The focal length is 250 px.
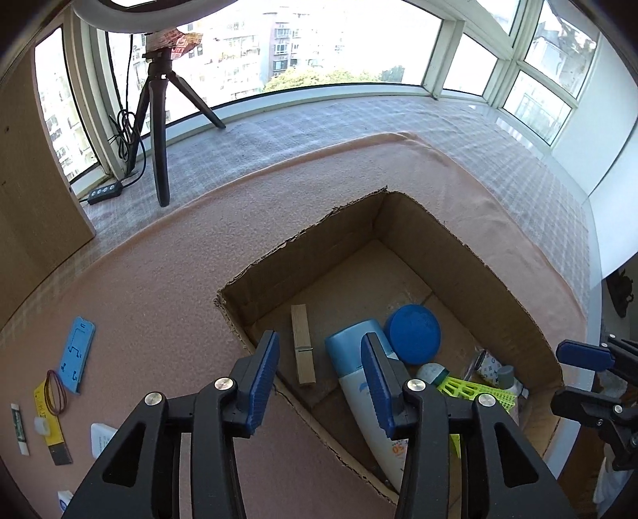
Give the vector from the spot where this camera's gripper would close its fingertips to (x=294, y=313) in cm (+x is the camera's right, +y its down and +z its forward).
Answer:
(-1.8, -0.4, 4.8)

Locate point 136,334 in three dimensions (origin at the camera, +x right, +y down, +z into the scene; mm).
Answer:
(-165, 56, 169)

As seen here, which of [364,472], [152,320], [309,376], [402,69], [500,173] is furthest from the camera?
[402,69]

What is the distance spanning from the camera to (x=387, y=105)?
18.87 inches

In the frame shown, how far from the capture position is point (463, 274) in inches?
7.31

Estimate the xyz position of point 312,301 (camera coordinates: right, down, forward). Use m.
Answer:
(-0.006, 0.024, 0.201)

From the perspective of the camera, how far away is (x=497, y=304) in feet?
0.56

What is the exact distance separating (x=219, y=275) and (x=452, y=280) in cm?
21.0

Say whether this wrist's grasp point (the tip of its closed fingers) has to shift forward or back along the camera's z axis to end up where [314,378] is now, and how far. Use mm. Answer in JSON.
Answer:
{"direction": "forward", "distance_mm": 26}

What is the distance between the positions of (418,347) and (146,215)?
1.055 ft

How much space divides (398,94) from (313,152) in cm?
47.9

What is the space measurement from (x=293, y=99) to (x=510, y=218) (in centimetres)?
46.2

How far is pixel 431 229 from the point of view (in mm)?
190

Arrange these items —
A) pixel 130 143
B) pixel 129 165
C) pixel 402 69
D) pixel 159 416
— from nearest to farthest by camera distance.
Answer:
pixel 159 416, pixel 130 143, pixel 129 165, pixel 402 69

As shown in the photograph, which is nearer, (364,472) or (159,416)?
(159,416)

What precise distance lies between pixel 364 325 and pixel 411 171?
0.877ft

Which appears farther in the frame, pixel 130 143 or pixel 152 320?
pixel 130 143

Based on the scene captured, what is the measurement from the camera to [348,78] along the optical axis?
46.8 cm

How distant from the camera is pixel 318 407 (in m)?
0.16

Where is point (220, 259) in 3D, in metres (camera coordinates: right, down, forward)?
(-0.093, -0.011, 0.217)

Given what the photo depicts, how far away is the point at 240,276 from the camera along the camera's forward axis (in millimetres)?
138

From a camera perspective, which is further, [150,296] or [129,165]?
[129,165]

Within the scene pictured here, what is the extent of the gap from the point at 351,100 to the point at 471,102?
795 millimetres

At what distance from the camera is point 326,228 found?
0.572 feet

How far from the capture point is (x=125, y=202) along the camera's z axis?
0.25 metres

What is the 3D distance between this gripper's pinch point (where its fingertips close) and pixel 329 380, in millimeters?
60

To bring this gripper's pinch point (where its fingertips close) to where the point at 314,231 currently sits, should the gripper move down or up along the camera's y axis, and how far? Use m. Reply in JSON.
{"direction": "up", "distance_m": 0.062}
